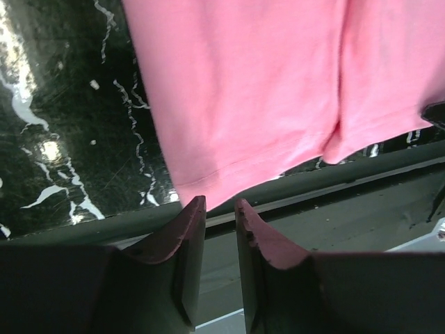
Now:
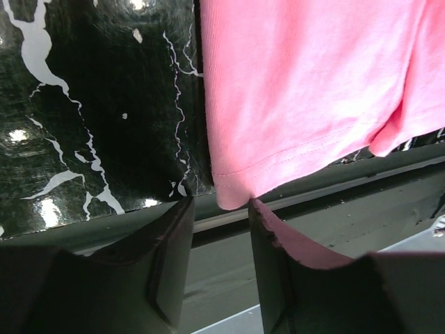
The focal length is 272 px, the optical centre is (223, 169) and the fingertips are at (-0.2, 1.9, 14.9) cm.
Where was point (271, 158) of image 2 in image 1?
[224, 169]
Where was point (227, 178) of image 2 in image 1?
[184, 188]
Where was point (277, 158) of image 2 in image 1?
[230, 170]
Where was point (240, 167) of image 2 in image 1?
[194, 178]
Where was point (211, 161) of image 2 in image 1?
[169, 174]
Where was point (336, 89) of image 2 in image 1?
[275, 109]
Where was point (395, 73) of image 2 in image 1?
[327, 92]
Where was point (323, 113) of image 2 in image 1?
[267, 129]
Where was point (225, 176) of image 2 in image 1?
[182, 186]
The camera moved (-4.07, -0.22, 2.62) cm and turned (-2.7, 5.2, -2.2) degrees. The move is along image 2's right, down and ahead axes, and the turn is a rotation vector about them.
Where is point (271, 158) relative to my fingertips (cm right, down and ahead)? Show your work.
Match in image 1: (224, 169)
Lens distortion: small
Corrected for the turn = (224, 169) rotated by (2.7, -5.2, 2.2) degrees = (199, 156)
Shift in x = 199 - 271 = -72 px
Pixels from centre = 199 - 223 = -24 px
Depth = (focal length · move right - pixels from centre · move ahead) / shift = (272 · (-4.07) - (-24) · 2.62) / (-72) = (-1107.04 - (-62.88)) / (-72) = -1044.16 / (-72) = 14.5 cm
Right of the camera = (x - centre x) · depth / focal length = (271 - 223) · 14.5 / 272 = 2.6 cm
Down from the camera = (y - centre y) · depth / focal length = (158 - 169) · 14.5 / 272 = -0.6 cm
From the fingertips = (right, down, depth) - fingertips = (2.6, -0.6, 14.5) - (-0.2, 1.9, 14.9) = (2.8, -2.5, -0.4) cm
If I closed now, would that point be between the fingertips? no
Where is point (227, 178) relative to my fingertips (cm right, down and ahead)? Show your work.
Match in image 1: (184, 188)
Lens distortion: small
Corrected for the turn = (184, 188) rotated by (2.7, -5.2, 2.2) degrees = (158, 173)
Shift in x = 158 - 227 = -69 px
Pixels from centre = 158 - 223 = -65 px
Depth = (focal length · move right - pixels from centre · move ahead) / shift = (272 · (-4.07) - (-65) · 2.62) / (-69) = (-1107.04 - (-170.3)) / (-69) = -936.74 / (-69) = 13.6 cm
Right of the camera = (x - centre x) · depth / focal length = (227 - 223) · 13.6 / 272 = 0.2 cm
Down from the camera = (y - centre y) · depth / focal length = (178 - 169) · 13.6 / 272 = 0.4 cm
From the fingertips = (right, down, depth) - fingertips = (0.2, 0.4, 13.6) - (-0.2, 1.9, 14.9) = (0.4, -1.5, -1.3) cm
If I closed now, would that point be between the fingertips? no
